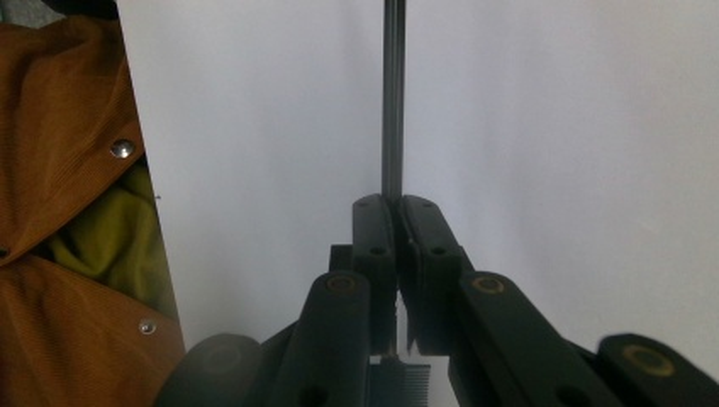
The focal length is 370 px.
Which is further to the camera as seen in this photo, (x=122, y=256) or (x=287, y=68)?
(x=122, y=256)

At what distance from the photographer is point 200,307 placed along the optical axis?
179mm

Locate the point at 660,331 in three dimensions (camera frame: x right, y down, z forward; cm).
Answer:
(12.3, 5.3, 14.8)

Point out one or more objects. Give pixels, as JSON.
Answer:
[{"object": "stick", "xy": [390, 94]}]

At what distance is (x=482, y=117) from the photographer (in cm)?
16.2

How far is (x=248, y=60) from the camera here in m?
0.18

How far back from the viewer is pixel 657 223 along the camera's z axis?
0.491ft

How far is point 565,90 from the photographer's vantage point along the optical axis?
157 mm

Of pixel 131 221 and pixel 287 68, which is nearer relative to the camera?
pixel 287 68

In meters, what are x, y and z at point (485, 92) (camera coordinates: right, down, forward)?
(0.056, -0.048, 0.162)

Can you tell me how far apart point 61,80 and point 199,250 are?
208 millimetres

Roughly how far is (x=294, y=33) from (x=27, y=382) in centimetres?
25.7

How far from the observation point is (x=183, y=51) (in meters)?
0.19

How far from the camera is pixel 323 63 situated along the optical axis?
0.17 meters

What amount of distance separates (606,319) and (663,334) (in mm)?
22

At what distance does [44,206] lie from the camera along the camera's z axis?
230 mm

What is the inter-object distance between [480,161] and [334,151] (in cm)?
6.6

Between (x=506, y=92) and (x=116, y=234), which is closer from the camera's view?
(x=506, y=92)
